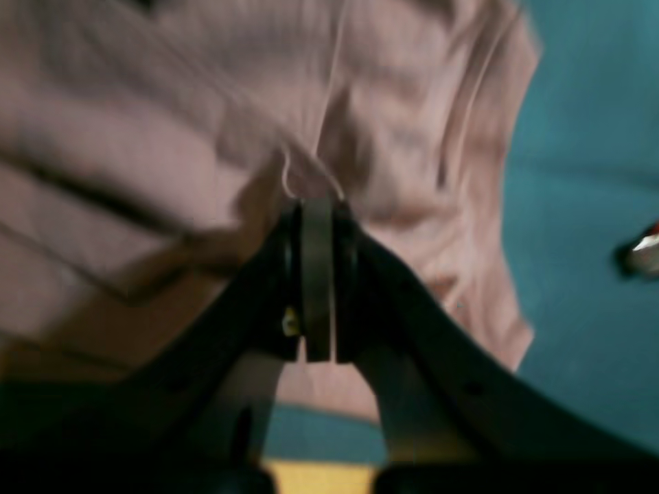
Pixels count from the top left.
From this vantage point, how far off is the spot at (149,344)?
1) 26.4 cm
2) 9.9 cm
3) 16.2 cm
3)
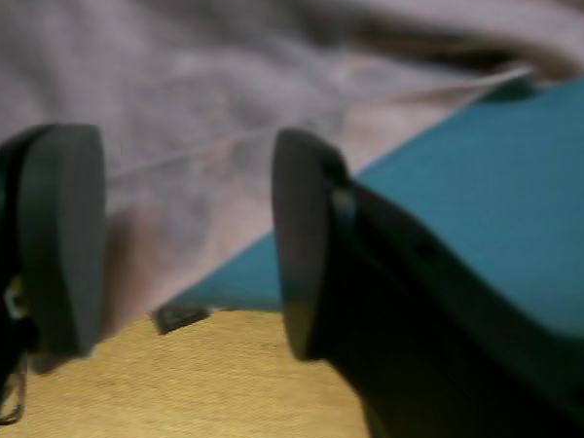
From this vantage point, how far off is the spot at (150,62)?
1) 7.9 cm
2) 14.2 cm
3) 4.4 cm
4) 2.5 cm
2)
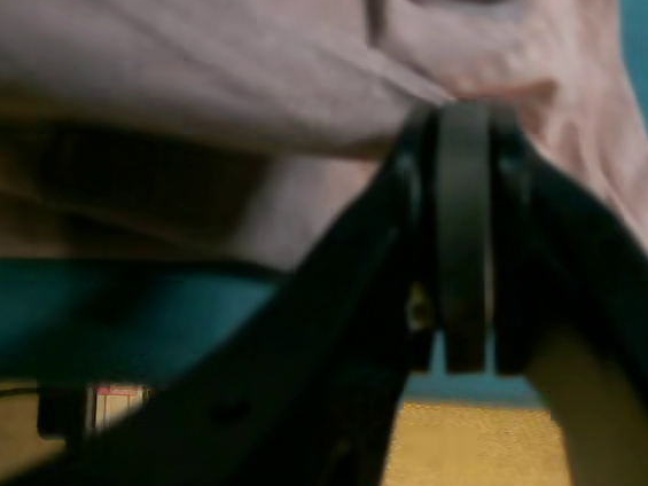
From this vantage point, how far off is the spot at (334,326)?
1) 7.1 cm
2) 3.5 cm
1)
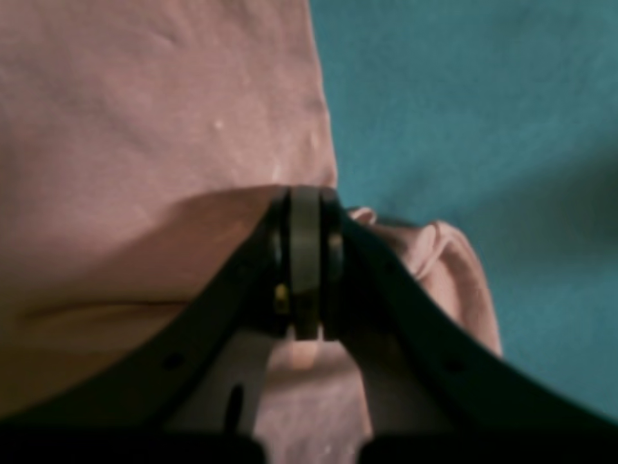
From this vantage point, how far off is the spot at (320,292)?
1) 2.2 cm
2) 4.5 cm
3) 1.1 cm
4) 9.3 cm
4)
